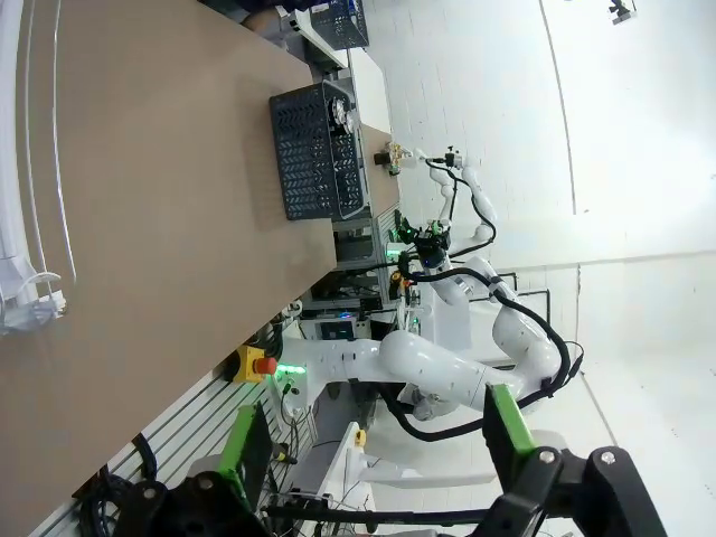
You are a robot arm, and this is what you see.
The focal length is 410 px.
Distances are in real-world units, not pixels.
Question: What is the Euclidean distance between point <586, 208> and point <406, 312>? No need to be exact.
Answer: That's roughly 250 centimetres.

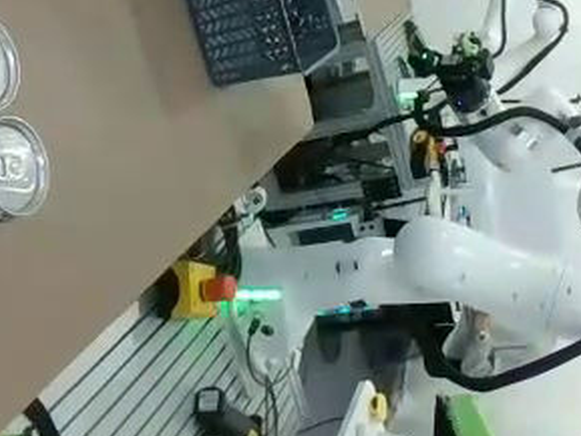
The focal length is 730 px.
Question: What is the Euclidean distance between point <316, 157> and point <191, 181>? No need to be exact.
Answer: That's roughly 229 centimetres.

